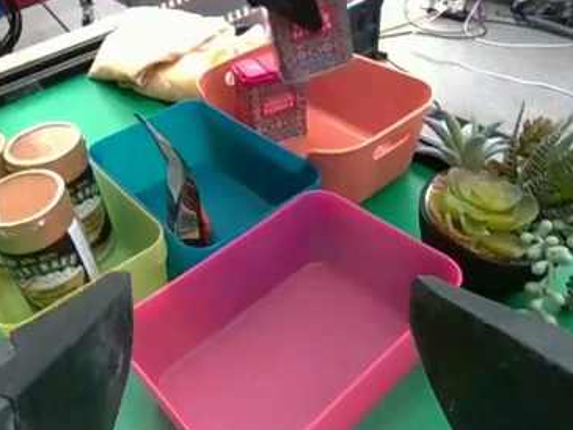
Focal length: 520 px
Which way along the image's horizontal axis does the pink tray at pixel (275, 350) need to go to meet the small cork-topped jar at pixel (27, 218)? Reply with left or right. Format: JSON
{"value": "left"}
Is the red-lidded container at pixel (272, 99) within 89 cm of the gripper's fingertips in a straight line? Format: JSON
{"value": true}
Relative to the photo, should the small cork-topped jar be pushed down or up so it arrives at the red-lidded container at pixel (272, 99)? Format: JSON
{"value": "up"}
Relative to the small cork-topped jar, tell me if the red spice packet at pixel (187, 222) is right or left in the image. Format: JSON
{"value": "right"}
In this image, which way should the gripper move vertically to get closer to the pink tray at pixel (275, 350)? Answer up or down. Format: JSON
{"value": "down"}
